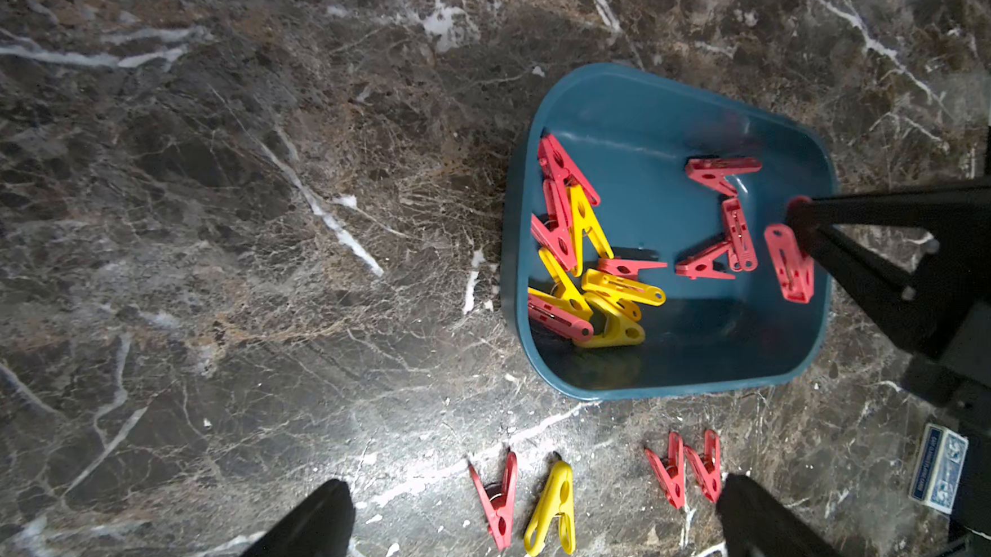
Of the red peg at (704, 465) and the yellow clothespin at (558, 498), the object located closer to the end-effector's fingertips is the yellow clothespin.
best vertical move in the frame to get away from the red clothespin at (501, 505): up
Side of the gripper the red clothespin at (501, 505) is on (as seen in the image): left
